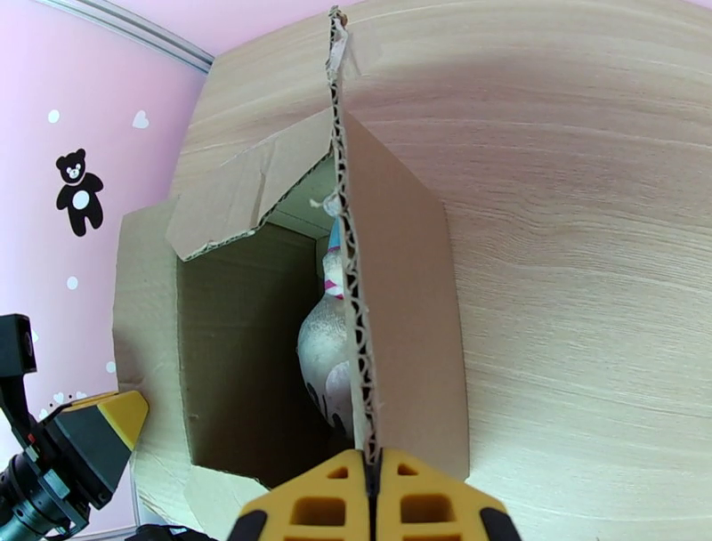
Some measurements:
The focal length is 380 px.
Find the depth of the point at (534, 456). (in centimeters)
24.2 centimeters
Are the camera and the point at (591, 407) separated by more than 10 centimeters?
yes
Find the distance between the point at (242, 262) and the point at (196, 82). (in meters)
0.545 meters
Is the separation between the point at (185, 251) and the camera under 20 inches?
yes
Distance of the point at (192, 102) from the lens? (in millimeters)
597 millimeters
